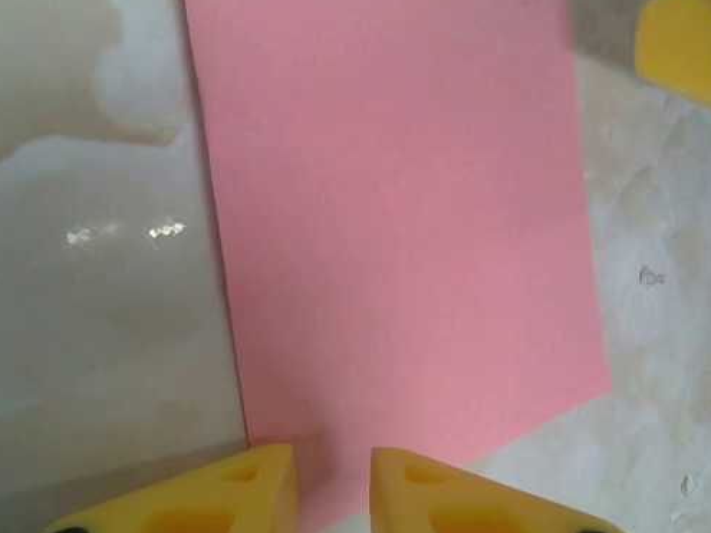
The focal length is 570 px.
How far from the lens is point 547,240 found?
13.4 cm

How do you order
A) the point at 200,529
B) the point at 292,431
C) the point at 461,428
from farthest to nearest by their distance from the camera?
the point at 461,428, the point at 292,431, the point at 200,529

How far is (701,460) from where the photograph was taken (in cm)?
18.6

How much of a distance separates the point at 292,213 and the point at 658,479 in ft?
0.477

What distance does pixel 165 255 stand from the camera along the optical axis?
0.268ft

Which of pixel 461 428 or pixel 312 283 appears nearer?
pixel 312 283

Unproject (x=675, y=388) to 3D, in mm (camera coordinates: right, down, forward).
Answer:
(97, 37, 174)

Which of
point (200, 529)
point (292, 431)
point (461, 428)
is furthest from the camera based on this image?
point (461, 428)

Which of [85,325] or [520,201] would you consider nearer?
[85,325]

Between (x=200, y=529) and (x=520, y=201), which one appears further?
(x=520, y=201)

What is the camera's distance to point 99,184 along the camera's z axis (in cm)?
7.6

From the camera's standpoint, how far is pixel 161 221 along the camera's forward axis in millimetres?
81

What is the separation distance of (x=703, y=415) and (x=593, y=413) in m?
0.063

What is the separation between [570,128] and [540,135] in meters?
0.012

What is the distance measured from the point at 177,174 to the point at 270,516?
49 mm

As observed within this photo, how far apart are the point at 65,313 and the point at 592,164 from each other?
0.124 meters

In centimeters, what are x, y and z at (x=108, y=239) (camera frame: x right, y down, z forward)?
(-3.4, -0.4, 7.7)

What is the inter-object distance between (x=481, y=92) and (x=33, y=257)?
3.56 inches

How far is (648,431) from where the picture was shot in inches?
6.52

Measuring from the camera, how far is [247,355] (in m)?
0.090

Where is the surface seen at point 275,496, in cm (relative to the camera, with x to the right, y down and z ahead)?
(-1.0, 3.0, 7.3)

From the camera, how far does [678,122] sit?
0.551 feet

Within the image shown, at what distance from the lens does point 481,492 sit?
0.074 m
